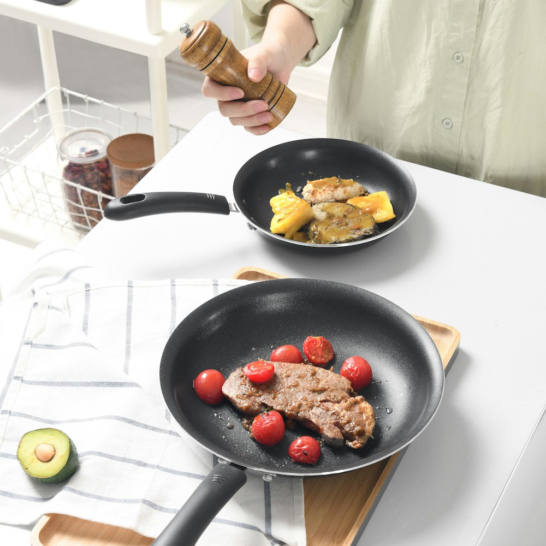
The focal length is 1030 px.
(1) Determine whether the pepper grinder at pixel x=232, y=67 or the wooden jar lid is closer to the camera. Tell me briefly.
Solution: The closer one is the pepper grinder.
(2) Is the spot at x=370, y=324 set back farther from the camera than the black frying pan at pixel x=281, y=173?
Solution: No.
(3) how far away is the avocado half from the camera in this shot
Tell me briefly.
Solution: The camera is 924 mm from the avocado half.
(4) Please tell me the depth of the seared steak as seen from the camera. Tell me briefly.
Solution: That's 980 mm.
